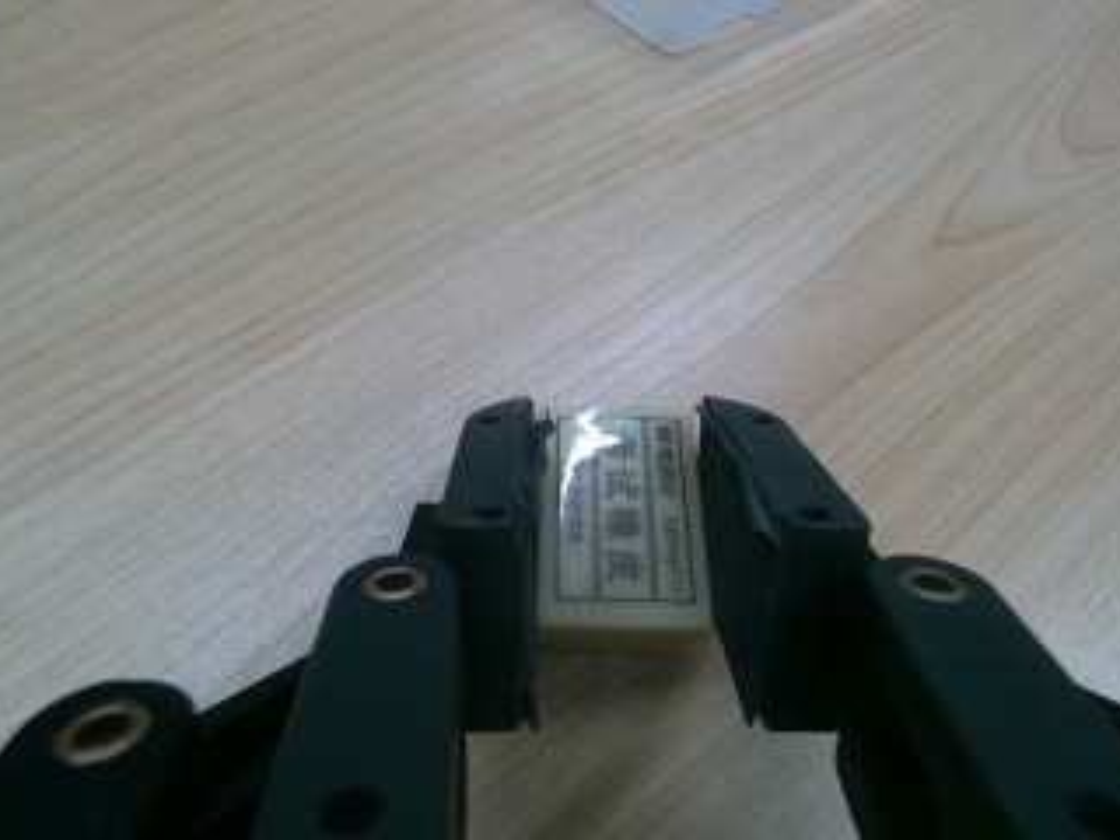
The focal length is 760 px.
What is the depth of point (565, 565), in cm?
8.8
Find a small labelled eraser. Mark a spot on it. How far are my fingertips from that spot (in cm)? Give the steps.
Where the fingertips would meet: pixel (607, 470), depth ~ 11.4 cm
Small labelled eraser: pixel (621, 554), depth ~ 8.9 cm
Forward = object depth - fingertip depth = 8.9 - 11.4 = -2.5 cm
Right of the fingertips ~ 0.0 cm
Down from the fingertips ~ 0.8 cm
Straight-line distance = sqrt(forward**2 + right**2 + down**2) = sqrt((-2.5)**2 + 0.0**2 + 0.8**2) = 2.6 cm
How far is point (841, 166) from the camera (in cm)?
15.8
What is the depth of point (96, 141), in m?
0.155
